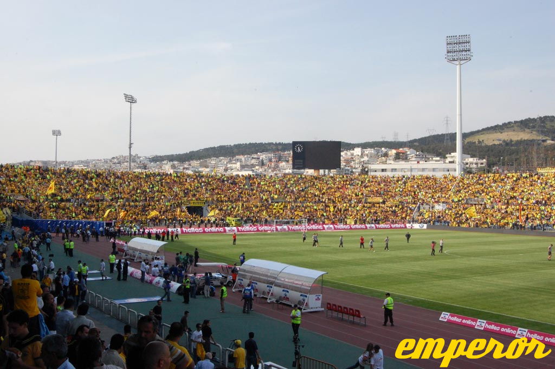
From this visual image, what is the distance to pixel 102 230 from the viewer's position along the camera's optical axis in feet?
190

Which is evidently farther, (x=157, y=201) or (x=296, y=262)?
(x=157, y=201)

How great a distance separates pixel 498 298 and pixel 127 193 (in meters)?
61.0

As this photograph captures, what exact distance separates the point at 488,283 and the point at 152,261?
2056 cm

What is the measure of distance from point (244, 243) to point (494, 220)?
42.4 meters

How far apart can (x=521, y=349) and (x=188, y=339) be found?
11373 mm

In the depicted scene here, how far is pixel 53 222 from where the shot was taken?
57594 mm

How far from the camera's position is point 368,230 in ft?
243

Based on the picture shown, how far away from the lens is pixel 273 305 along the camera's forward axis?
25172 mm

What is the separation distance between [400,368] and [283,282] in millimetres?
10020

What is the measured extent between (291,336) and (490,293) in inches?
544

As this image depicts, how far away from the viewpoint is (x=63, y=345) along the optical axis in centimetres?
601

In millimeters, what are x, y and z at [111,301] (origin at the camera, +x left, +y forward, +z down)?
(6703, 21266, 4724)

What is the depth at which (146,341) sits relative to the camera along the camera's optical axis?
6.92 m

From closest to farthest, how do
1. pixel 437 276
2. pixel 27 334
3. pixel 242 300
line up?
pixel 27 334 → pixel 242 300 → pixel 437 276

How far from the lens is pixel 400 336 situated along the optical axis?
64.1 feet

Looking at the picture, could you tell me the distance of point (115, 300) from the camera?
2431 cm

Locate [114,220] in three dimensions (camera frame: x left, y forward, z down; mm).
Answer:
(20252, 65312, 4433)

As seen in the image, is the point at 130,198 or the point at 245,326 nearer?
the point at 245,326

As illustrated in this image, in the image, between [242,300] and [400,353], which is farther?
[242,300]

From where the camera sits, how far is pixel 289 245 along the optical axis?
52.6 meters

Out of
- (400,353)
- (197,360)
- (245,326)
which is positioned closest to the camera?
(197,360)

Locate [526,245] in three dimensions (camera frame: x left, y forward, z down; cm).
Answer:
(-2546, 5400, 622)
